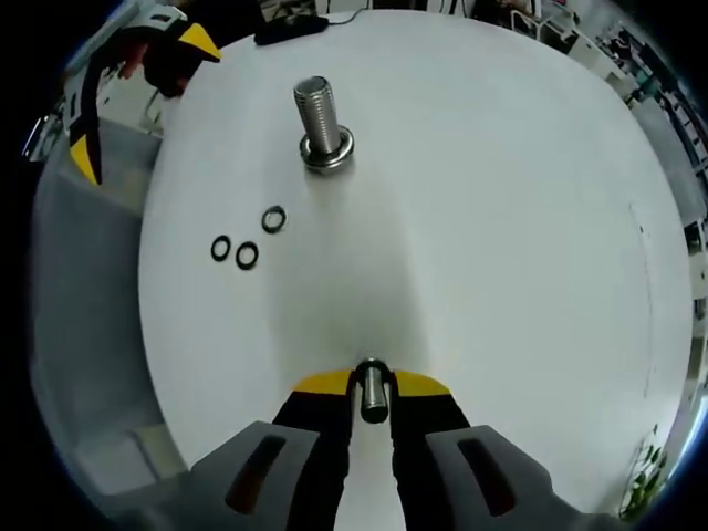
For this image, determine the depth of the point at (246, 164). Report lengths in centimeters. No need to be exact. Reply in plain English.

Measured from the camera, the point at (246, 164) is 15 cm away.

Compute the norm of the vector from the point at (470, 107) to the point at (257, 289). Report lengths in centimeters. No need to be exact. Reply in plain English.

The distance from the point at (470, 107) to the point at (257, 289) is 23 cm.

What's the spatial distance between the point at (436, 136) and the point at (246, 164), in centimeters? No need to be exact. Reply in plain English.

The straight-line distance between the point at (436, 136) and the point at (246, 164) is 15 cm.

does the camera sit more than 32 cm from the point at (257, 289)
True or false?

False

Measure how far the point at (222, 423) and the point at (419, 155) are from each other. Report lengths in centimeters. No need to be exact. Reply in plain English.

The point at (222, 423) and the point at (419, 155) are 24 cm apart.

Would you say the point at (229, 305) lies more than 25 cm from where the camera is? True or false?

False

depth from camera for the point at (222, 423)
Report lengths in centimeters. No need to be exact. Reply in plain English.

Looking through the camera, the point at (222, 423) is about 12 cm away.

